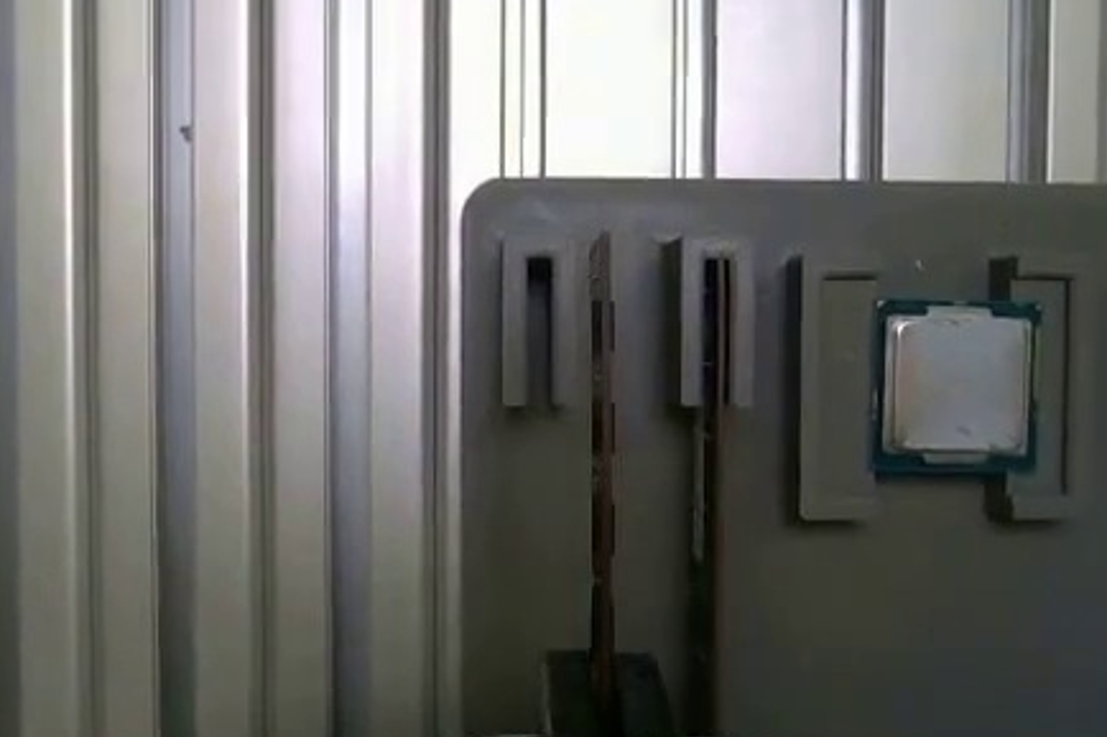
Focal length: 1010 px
Question: Would you say the square silver chip at pixel (960, 368) is wider than 8 centimeters? Return a boolean.
Answer: false

Question: For this image, determine the depth of the grey parts tray at pixel (965, 628).
Answer: That's 22.9 centimeters.

Question: please estimate depth for the square silver chip at pixel (960, 368)
Answer: It's roughly 21.5 centimeters from the lens.

